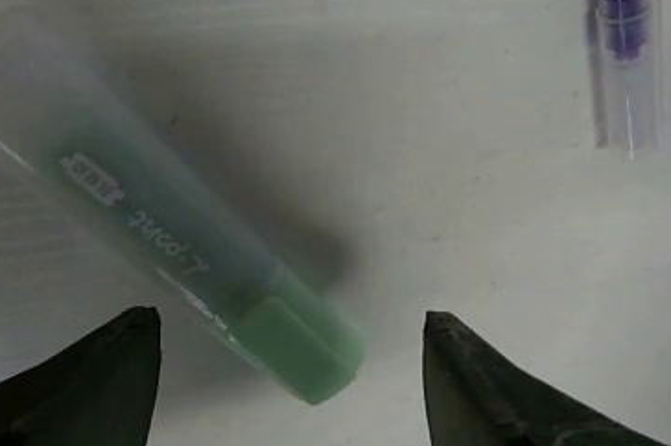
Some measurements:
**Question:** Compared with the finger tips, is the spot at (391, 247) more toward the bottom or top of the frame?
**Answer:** The spot at (391, 247) is closer to the top edge than the finger tips.

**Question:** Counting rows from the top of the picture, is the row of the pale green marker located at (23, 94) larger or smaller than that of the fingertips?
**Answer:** The row number is smaller for the pale green marker located at (23, 94).

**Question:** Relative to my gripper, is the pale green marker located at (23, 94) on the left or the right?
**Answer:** From what I can see, left.

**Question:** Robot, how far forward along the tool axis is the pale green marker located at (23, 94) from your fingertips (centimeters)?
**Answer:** Roughly 1.9 cm.

